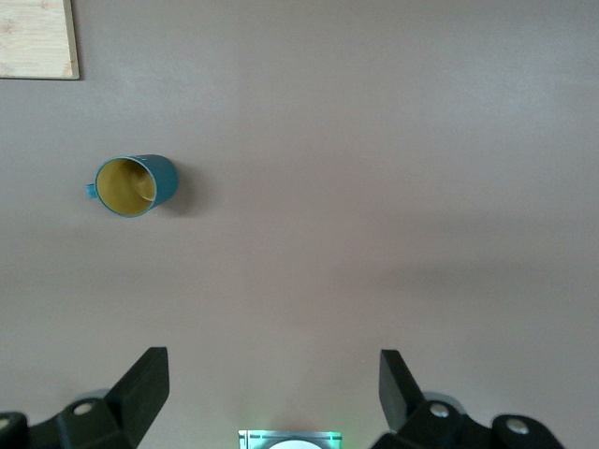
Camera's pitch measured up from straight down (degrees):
14°
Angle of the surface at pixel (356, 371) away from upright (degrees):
90°
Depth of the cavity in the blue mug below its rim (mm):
89mm
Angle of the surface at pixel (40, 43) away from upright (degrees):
89°
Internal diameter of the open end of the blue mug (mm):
74mm
